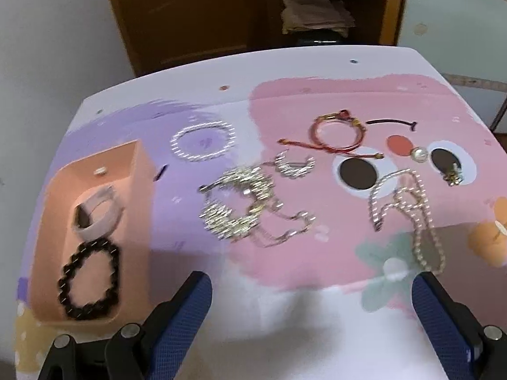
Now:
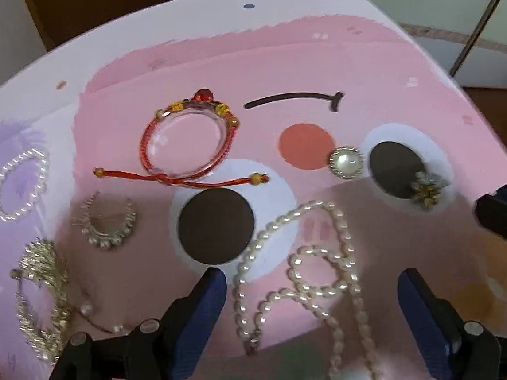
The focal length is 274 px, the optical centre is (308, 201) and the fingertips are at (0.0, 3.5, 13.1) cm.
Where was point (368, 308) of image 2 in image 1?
[433, 218]
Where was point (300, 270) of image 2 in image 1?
[400, 196]
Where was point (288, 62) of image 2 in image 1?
[386, 102]
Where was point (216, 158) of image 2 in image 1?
[356, 144]
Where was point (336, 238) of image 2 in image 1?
[416, 185]
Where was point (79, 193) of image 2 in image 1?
[267, 149]
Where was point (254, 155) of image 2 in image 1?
[374, 146]
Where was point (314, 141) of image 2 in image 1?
[404, 143]
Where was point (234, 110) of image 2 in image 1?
[362, 123]
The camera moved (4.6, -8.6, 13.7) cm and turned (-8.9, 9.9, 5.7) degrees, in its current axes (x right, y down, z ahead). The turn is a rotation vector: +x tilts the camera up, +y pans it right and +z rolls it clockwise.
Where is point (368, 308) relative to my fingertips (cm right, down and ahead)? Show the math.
Match in image 1: (433, 218)
Lens distortion: small
With the camera's turn undone = (433, 218) rotated by (8.9, -9.9, -5.7) degrees = (379, 166)
Parallax in y = 166 − 308 = -142 px
Pixels from centre = 166 − 201 = -35 px
Depth = (focal length × move down − pixels from centre × move ahead) ÷ parallax = (274 × (-8.6) − (-35) × 13.7) ÷ (-142) = (-2356.4 − (-479.5)) ÷ (-142) = -1876.9 ÷ (-142) = 13.2 cm
Right of the camera ≈ 3.1 cm
Down from the camera ≈ 5.5 cm
Offset = (right, down, depth) − fingertips = (3.1, 5.5, 13.2) − (0.0, 3.5, 13.1) = (3.1, 2.0, 0.1) cm
Between the fingers? no
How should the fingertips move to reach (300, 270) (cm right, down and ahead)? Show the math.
Match in image 1: (400, 196)
Lens distortion: small
With the camera's turn undone = (400, 196) rotated by (8.9, -9.9, -5.7) degrees = (348, 147)
Parallax in y = 147 − 270 = -123 px
Pixels from centre = 147 − 201 = -54 px
Depth = (focal length × move down − pixels from centre × move ahead) ÷ parallax = (274 × (-8.6) − (-54) × 13.7) ÷ (-123) = (-2356.4 − (-739.8)) ÷ (-123) = -1616.6 ÷ (-123) = 13.1 cm
Right of the camera = (x − centre x) × depth ÷ focal length = (300 − 308) × 13.1 ÷ 274 = -0.4 cm
Down from the camera = (y − centre y) × depth ÷ focal length = (270 − 201) × 13.1 ÷ 274 = 3.3 cm
Offset = (right, down, depth) − fingertips = (-0.4, 3.3, 13.1) − (0.0, 3.5, 13.1) = (-0.4, -0.2, 0.0) cm
Between the fingers? yes
